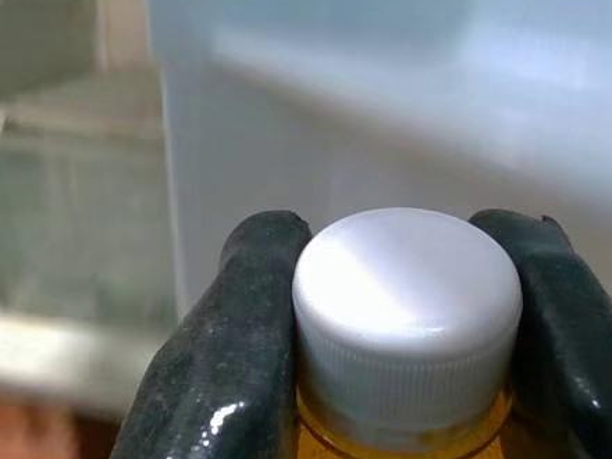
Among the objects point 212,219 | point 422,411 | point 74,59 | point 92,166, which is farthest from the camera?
point 74,59

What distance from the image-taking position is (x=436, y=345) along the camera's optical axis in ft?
0.199

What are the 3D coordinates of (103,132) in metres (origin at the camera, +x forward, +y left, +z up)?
(0.547, 0.192, 0.093)

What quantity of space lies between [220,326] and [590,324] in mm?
42

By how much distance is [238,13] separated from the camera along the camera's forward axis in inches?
9.38

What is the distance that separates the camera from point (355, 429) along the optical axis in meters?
0.068

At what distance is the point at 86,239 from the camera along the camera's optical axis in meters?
0.616

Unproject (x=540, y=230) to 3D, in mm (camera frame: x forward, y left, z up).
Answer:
(78, -33, 0)

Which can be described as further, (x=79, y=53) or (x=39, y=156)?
(x=79, y=53)

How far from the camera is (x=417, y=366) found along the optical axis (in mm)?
61

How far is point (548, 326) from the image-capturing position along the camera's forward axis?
63 millimetres

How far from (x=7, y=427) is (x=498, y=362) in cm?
74.2

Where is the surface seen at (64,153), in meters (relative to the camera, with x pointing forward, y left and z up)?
(0.568, 0.236, 0.075)

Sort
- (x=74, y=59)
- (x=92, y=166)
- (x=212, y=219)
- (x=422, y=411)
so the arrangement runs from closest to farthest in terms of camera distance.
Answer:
(x=422, y=411)
(x=212, y=219)
(x=92, y=166)
(x=74, y=59)

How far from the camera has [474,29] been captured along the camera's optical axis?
7.41 inches

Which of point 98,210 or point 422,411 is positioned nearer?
point 422,411

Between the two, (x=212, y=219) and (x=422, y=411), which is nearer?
(x=422, y=411)

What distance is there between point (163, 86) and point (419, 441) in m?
0.229

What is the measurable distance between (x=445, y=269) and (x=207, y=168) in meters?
0.218

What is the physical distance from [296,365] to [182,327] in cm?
1.4

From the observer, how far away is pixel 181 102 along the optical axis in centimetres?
26.2

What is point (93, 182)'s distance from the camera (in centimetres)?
57.7
